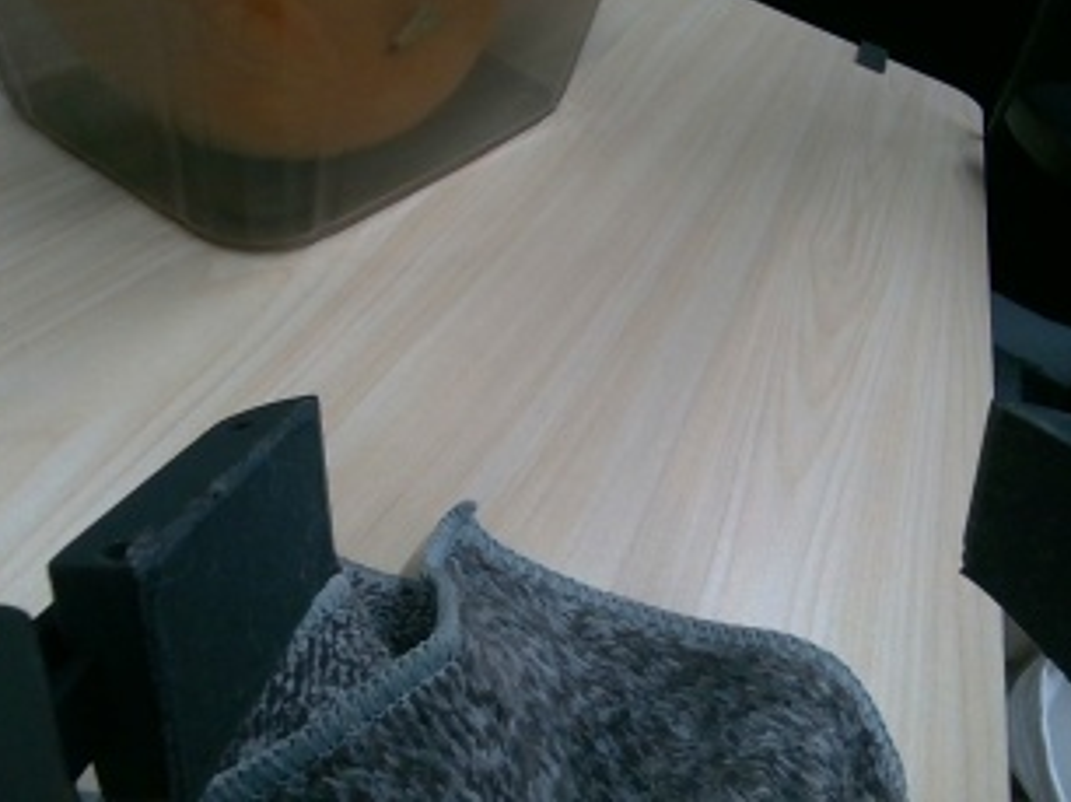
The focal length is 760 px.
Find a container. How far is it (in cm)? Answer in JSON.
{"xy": [274, 92], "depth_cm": 19.9}
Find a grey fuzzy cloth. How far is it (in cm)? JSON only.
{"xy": [481, 681], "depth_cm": 12.0}
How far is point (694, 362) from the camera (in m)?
0.256
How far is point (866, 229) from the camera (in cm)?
35.3
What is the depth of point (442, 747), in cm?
10.9
